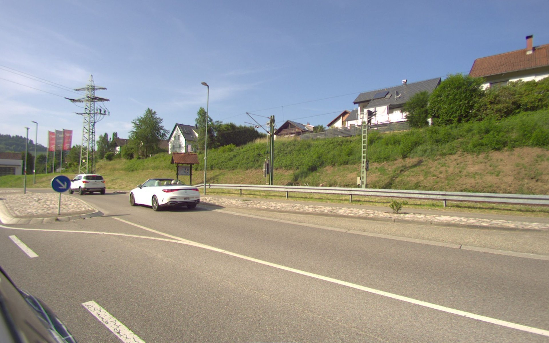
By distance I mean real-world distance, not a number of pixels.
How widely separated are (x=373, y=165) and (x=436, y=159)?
546 centimetres

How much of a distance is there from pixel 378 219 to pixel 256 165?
103 feet

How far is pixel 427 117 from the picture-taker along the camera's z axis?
98.0 feet

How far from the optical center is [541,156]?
18773 millimetres

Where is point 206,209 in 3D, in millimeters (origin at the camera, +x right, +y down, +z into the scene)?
(-2824, 1653, 12575)

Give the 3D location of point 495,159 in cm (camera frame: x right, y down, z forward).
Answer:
(1622, -74, 2055)

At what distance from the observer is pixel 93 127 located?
1505 inches

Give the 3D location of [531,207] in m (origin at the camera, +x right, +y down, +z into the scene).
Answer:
(9.66, 1.34, 10.54)

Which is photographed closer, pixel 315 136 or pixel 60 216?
pixel 60 216

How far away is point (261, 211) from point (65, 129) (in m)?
47.1

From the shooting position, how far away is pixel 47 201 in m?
14.4

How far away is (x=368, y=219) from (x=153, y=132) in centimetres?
7909

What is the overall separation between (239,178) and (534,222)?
109ft

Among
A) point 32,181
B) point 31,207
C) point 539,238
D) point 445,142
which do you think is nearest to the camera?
point 539,238

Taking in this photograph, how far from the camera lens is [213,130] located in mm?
63384

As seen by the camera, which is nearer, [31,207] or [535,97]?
[31,207]

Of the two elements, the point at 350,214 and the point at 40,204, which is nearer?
the point at 350,214

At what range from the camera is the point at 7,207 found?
12.4 m

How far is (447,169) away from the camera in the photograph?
21961mm

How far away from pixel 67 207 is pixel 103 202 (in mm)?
3729

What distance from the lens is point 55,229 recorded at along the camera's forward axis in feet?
26.1

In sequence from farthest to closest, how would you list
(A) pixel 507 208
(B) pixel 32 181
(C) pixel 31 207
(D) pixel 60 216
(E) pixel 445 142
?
1. (B) pixel 32 181
2. (E) pixel 445 142
3. (C) pixel 31 207
4. (A) pixel 507 208
5. (D) pixel 60 216

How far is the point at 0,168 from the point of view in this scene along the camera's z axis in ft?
262
